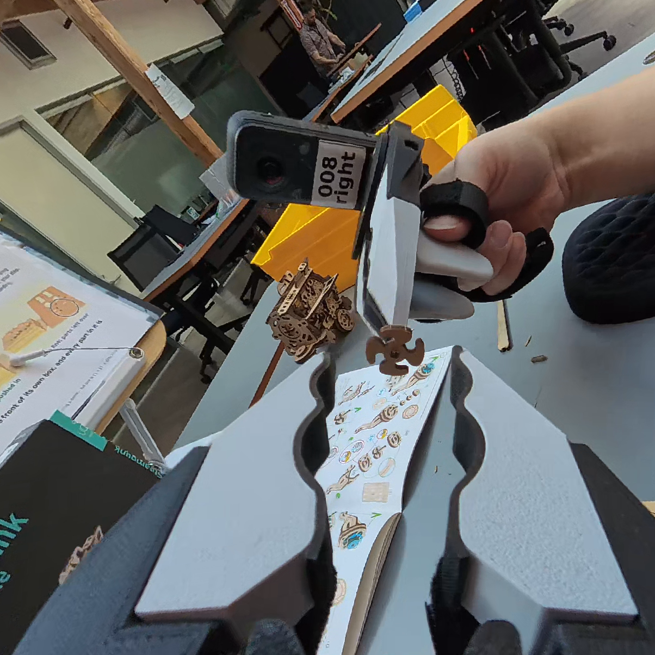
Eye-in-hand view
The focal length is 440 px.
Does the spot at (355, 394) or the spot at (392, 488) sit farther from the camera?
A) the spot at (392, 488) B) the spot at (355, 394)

B

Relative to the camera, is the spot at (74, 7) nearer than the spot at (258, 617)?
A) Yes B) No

B

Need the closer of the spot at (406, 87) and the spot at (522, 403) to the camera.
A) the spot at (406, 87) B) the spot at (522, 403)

B

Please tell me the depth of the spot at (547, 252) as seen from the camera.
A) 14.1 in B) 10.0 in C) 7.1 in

B

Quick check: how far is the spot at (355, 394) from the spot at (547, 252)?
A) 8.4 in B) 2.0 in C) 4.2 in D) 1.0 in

A

